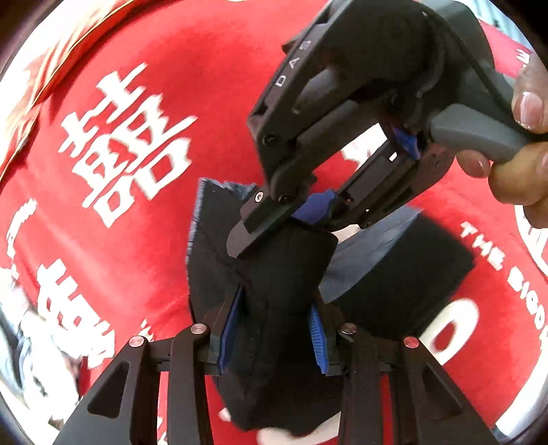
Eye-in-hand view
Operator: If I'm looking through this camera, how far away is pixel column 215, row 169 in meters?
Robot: 0.29 meters
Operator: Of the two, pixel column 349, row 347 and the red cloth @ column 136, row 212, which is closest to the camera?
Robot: pixel column 349, row 347
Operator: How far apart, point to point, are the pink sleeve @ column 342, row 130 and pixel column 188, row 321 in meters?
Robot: I can't tell, because I don't see any pink sleeve.
